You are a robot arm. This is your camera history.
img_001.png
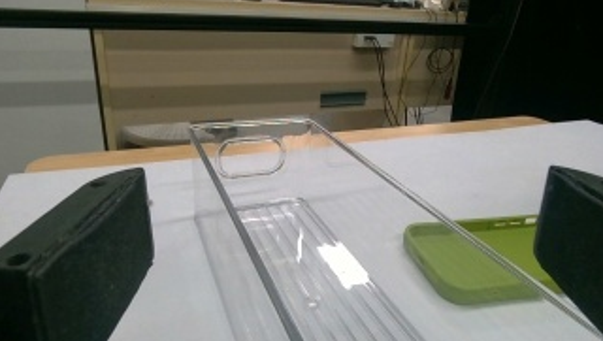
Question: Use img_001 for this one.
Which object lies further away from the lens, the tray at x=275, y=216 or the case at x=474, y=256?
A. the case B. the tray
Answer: B

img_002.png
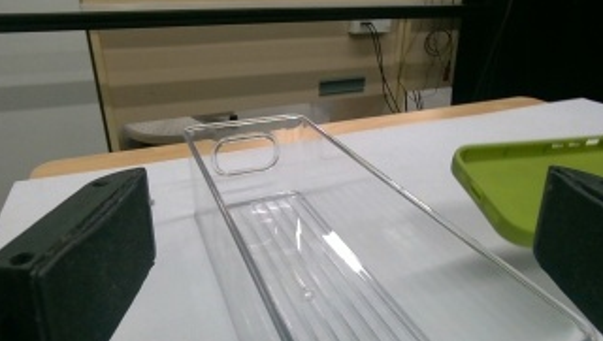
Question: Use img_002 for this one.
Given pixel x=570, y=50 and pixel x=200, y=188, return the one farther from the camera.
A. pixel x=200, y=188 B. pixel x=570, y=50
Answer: B

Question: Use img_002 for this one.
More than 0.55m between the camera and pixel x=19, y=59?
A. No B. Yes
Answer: B

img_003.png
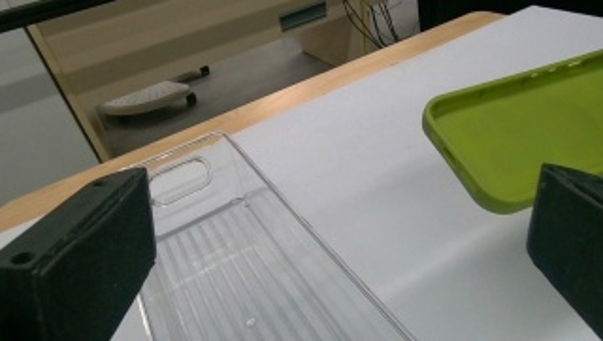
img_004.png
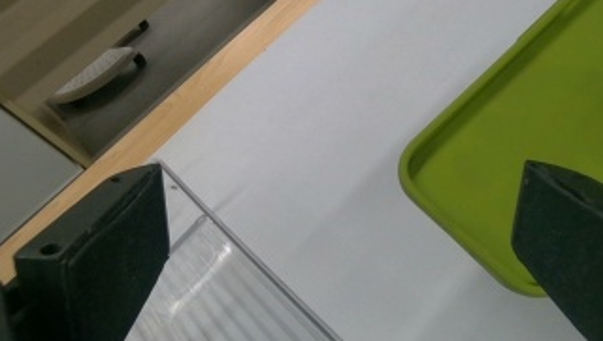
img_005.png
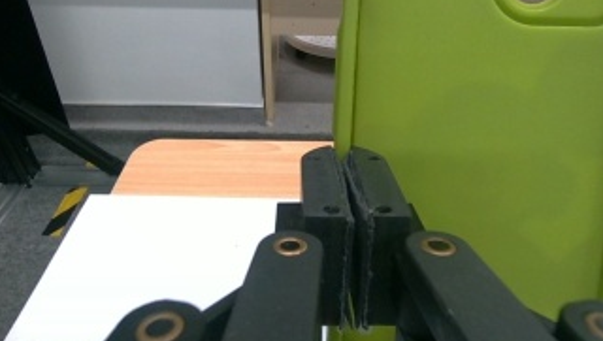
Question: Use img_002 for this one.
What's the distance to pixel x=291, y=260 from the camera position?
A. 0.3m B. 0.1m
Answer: A

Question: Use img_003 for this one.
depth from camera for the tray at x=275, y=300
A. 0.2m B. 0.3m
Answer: B

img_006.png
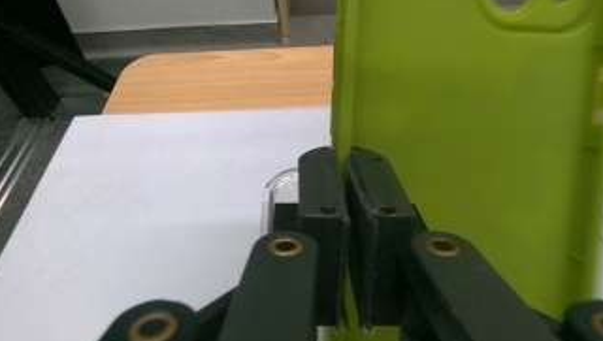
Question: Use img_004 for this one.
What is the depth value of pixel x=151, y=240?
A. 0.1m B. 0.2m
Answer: A

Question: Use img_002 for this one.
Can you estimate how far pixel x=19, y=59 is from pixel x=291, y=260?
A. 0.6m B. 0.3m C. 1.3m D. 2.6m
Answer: C

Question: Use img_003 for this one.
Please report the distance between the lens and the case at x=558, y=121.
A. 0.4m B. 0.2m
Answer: B

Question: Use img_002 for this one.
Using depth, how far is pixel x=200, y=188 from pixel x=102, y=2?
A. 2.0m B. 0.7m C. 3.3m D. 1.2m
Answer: D

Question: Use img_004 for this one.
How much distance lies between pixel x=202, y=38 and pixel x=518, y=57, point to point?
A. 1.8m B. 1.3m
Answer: A

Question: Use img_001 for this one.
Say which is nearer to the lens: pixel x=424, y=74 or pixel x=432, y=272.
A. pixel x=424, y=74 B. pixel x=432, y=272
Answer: B

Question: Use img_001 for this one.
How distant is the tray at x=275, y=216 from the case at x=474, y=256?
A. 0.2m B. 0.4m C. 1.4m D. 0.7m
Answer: A

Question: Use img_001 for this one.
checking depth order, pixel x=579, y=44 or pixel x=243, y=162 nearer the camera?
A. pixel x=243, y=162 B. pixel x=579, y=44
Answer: A

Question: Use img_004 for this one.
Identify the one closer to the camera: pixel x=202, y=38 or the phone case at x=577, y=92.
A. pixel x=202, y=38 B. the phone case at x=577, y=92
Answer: B

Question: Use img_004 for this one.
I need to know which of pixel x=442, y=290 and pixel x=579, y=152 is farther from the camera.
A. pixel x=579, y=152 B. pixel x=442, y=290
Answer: B

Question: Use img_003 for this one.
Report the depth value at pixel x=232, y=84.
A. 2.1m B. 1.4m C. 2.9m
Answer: A

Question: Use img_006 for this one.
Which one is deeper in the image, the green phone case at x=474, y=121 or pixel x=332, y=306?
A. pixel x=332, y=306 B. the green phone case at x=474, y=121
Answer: B

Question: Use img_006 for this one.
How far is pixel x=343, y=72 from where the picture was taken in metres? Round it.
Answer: 0.1m.

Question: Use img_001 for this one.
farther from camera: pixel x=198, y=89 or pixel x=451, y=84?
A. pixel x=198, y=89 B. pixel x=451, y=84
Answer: B

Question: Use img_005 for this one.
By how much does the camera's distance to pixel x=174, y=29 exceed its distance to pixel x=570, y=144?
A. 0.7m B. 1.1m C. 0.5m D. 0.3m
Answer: B

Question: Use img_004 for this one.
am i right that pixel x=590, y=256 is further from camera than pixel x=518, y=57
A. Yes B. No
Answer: B

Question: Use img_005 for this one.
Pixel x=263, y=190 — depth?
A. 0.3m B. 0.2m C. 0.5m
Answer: A

